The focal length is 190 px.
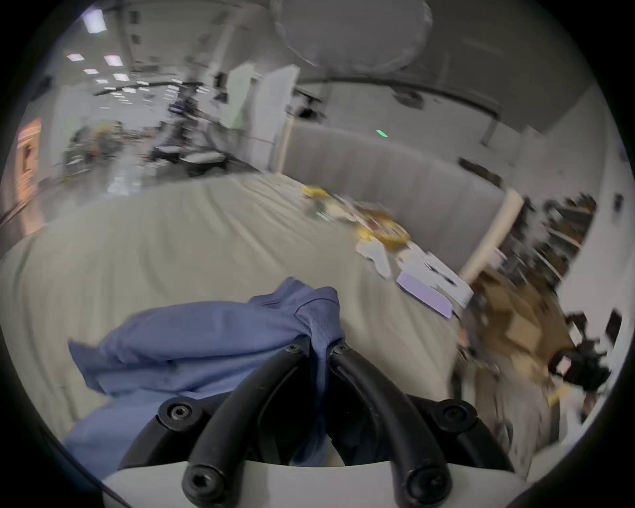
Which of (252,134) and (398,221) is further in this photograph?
(252,134)

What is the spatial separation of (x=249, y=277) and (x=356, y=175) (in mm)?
622

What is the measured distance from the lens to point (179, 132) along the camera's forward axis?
2337 mm

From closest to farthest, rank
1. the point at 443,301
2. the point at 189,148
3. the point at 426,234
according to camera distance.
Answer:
1. the point at 443,301
2. the point at 426,234
3. the point at 189,148

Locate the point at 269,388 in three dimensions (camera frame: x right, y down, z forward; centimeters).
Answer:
(-1.9, 5.3, 6.1)

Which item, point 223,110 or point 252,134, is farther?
point 252,134

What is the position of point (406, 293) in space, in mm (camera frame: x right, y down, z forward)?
(218, 96, 423)

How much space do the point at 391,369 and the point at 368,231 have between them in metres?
0.403

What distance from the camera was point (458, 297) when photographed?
457mm

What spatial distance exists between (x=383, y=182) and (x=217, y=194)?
645mm

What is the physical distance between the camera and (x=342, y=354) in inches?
3.27

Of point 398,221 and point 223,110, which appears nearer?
point 398,221

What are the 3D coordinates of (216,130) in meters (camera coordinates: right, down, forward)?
(-1.397, -1.709, 1.973)

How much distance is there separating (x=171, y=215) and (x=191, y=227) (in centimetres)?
12.0

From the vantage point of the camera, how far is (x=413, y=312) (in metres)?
0.370

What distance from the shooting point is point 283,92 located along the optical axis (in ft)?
6.378

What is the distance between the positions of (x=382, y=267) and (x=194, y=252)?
1.469 ft

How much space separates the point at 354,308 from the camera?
0.343 metres

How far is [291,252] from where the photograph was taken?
1.455 feet

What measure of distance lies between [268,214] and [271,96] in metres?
2.854

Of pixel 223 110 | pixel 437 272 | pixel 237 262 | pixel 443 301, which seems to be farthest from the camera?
pixel 223 110

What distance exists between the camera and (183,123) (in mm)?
2163

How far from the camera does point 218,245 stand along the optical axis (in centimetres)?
39.4
